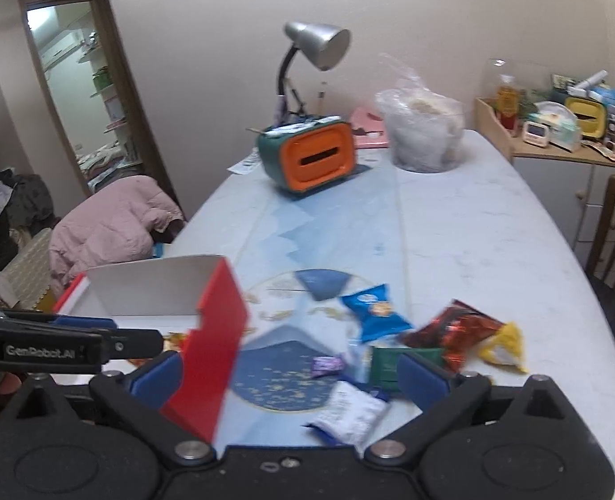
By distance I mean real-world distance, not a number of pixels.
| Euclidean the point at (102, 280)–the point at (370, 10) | 105.0 cm |
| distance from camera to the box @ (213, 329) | 35.5 cm |
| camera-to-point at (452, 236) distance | 52.7 cm |
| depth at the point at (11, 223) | 134.5 cm |
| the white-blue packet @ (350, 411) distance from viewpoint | 30.2 cm |
